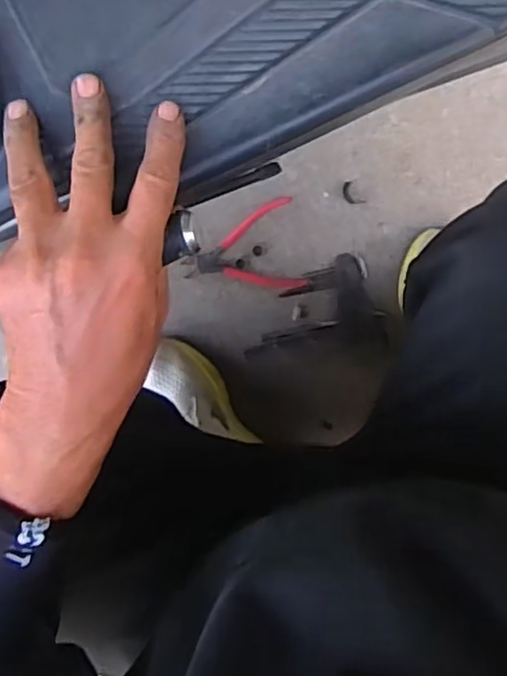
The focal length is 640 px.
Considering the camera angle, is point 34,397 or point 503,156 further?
point 503,156

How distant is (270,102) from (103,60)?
0.300 ft

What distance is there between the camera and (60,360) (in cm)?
30.5

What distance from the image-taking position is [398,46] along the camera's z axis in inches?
12.73

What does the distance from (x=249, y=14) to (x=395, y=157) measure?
427 mm

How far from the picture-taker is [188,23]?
32.2cm

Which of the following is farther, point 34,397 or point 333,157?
point 333,157

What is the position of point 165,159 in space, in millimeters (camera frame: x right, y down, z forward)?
(-44, -90, 309)

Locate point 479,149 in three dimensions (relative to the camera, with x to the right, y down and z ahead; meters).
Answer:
(0.265, -0.221, 0.716)

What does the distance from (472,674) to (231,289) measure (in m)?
0.556

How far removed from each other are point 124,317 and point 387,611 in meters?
0.167

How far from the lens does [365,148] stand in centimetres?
70.2

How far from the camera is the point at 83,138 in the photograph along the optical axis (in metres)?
0.311

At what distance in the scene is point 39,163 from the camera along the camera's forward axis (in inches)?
12.41

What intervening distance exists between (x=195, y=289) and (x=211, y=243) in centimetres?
5.8

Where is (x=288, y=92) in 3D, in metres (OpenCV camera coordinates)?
(0.019, -0.133, 0.329)

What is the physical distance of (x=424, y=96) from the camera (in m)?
0.692

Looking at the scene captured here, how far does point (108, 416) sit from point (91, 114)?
0.151 metres

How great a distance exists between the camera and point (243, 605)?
316mm

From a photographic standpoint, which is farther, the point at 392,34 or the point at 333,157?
the point at 333,157

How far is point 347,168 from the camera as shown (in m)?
0.706
